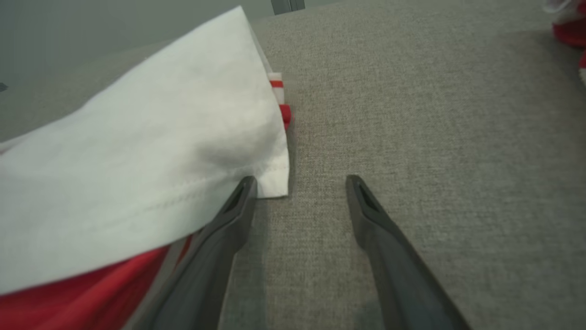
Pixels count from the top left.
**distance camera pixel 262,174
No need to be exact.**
106 millimetres

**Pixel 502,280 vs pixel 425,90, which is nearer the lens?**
pixel 502,280

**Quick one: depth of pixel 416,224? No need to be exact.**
83 millimetres

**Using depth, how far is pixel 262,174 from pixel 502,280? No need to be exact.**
96 millimetres

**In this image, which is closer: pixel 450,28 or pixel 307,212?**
pixel 307,212

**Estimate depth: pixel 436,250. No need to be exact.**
78 millimetres

